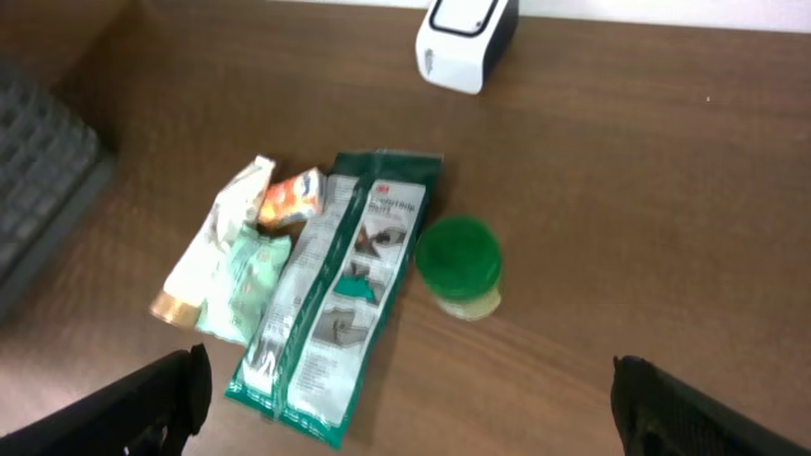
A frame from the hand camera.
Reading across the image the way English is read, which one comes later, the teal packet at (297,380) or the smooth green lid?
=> the smooth green lid
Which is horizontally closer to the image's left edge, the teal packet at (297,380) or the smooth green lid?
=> the teal packet
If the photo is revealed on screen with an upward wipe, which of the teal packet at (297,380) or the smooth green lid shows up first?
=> the teal packet
